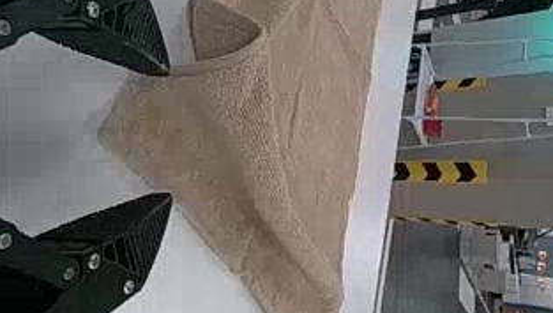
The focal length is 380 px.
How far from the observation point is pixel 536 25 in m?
2.33

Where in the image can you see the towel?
(280, 126)

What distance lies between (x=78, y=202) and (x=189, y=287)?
0.10 metres

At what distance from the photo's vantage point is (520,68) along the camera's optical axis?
7.262ft

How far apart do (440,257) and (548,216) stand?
8.885ft

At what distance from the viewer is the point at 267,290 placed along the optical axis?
0.34m

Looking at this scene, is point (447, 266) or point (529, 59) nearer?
point (529, 59)

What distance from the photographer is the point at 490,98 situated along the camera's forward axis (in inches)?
87.79

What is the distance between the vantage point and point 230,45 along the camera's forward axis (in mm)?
277

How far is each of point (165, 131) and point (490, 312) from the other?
11.49m

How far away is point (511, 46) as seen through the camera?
2.25m

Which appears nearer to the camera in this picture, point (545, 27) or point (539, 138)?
point (539, 138)

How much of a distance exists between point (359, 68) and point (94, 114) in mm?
370

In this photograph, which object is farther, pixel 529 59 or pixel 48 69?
pixel 529 59

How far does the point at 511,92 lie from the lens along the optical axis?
217.5 centimetres

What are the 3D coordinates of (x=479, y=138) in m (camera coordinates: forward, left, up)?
(2.128, -1.178, 0.101)

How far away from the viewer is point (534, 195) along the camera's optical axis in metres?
2.07

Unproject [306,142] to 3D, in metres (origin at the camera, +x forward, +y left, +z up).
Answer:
(0.401, -0.032, 0.015)
